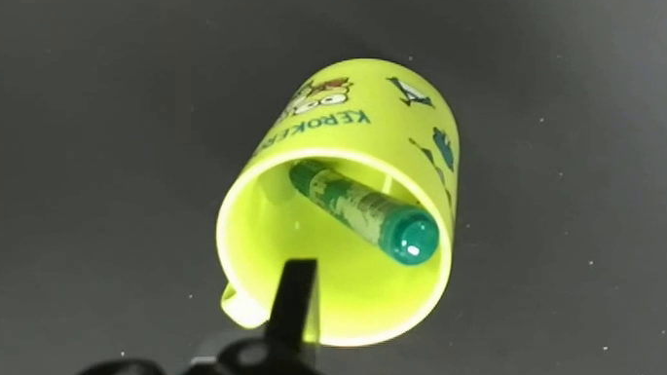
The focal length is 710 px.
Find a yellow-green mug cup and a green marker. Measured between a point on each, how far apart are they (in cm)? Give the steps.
Yellow-green mug cup: pixel (366, 121), depth: about 26.2 cm
Green marker: pixel (392, 223), depth: about 23.9 cm
Gap in the image plane: about 3.8 cm
Depth gap = 26.2 - 23.9 = 2.3 cm
Distance = sqrt(gap in the image plane^2 + depth gap^2) = sqrt(3.8^2 + 2.3^2) = 4.4 cm
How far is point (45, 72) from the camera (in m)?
0.347
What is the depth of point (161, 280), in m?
0.406
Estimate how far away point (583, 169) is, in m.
0.334
